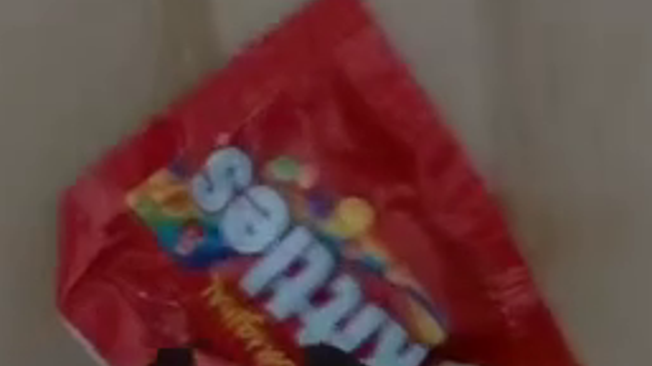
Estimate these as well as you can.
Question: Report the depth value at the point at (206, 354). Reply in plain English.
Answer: Roughly 0.123 metres from the viewpoint.

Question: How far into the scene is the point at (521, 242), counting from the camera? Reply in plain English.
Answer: It's roughly 0.157 metres from the lens.

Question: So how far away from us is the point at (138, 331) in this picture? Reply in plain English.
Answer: Depth: 0.122 metres.

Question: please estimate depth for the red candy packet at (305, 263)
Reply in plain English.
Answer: It's roughly 0.127 metres from the lens.

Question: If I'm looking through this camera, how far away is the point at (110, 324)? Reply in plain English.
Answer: 0.122 metres from the camera.

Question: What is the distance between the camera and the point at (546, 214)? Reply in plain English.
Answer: Depth: 0.158 metres.

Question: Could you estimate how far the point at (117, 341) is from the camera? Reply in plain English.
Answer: 0.122 metres from the camera.

